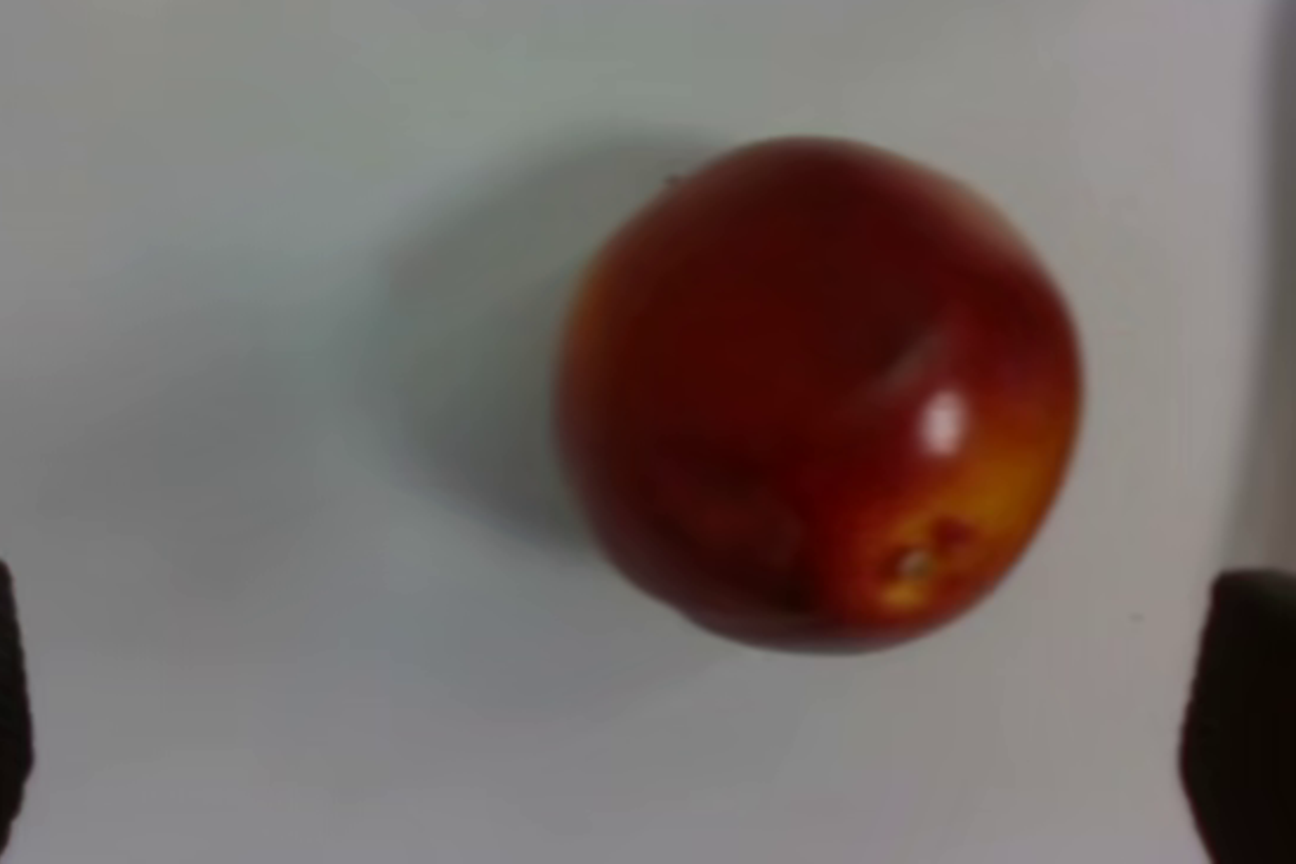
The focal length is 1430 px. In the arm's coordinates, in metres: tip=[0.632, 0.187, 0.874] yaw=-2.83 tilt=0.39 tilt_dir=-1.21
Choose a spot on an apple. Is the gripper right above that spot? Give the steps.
Apple: pixel (820, 367)
Going straight down, the gripper lands at: (589, 540)
Error right in the picture ≈ 0.026 m
Error up in the picture ≈ 0.022 m
Picture right, in the arm's axes = (cos(yaw), sin(yaw)) = (cos(-2.83), sin(-2.83)) = (-0.952, -0.307)
Picture up, in the arm's axes = (-sin(yaw), cos(yaw)) = (0.307, -0.952)
Move = error right × picture right + error up × picture up = 0.026 × (-0.952, -0.307) + 0.022 × (0.307, -0.952) = (-0.018, -0.029) m
Goal = tip + move = (0.632, 0.187) + (-0.018, -0.029) = (0.614, 0.158) m
Distance to move = √((-0.018)² + (-0.029)²) = 0.034 m
Lined up (within 0.02 m)? 0.034 ≥ 0.02, so no
